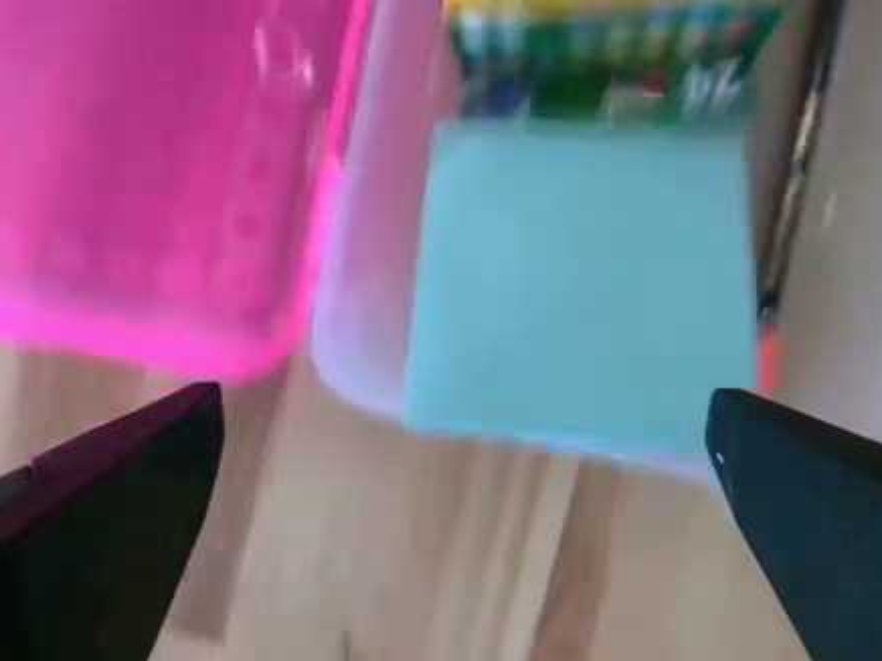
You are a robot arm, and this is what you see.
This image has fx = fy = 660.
Q1. What offset, measured in the gripper's frame, separates the fingertips from the light blue square notepad?
A1. 2.6 centimetres right, 0.1 centimetres up and 3.7 centimetres forward to get there.

